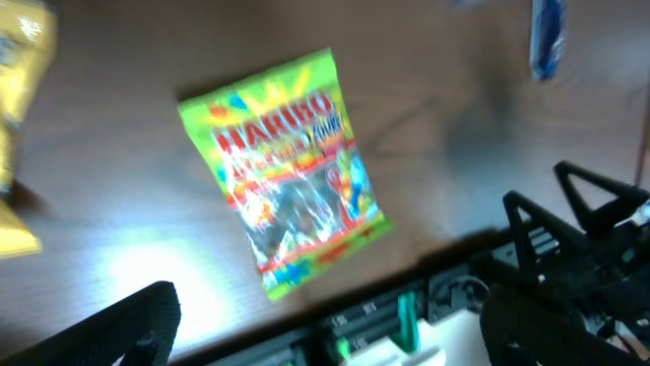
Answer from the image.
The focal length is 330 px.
depth from camera for the spot at (584,69)
0.52 m
Tell me if the spot at (109,157) is farther away than the spot at (368,89). Answer yes or no.
no
From where this photo was taken, how far away is the spot at (212,294)?
0.29 m
Looking at this photo, what's the depth of the spot at (279,39)?
0.28 m
